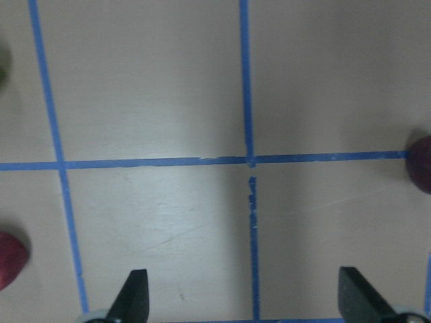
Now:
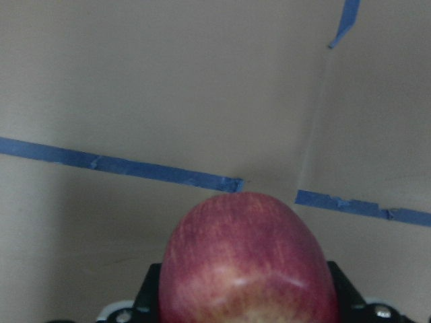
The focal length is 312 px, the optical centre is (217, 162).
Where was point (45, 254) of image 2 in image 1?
[314, 206]
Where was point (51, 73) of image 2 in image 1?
[308, 118]
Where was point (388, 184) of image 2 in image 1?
out of view
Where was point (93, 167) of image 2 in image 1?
[333, 159]
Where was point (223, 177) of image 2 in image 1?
[399, 151]
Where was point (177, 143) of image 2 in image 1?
[373, 138]
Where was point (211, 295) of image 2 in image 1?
out of view
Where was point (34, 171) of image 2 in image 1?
[305, 167]
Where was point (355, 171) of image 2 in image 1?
out of view
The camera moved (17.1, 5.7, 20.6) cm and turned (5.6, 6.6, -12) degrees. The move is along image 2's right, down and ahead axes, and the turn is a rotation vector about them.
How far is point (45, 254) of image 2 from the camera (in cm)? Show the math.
Match in image 1: (314, 206)
Lens distortion: small
With the camera's turn undone = (314, 206) rotated by (-5.6, -6.6, 12) degrees = (263, 251)
Parallax in x = 263 - 45 = 218 px
Pixels from centre = 263 - 217 = 46 px
Depth = (focal length * move right - pixels from centre * move ahead) / parallax = (312 * 17.1 - 46 * 20.6) / 218 = (5335.2 - 947.6) / 218 = 4387.6 / 218 = 20.1 cm
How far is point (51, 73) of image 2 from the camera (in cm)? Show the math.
Match in image 1: (308, 118)
Lens distortion: small
With the camera's turn undone = (308, 118) rotated by (-5.6, -6.6, 12) degrees = (274, 165)
Parallax in x = 274 - 51 = 223 px
Pixels from centre = 274 - 217 = 57 px
Depth = (focal length * move right - pixels from centre * move ahead) / parallax = (312 * 17.1 - 57 * 20.6) / 223 = (5335.2 - 1174.2) / 223 = 4161 / 223 = 18.7 cm
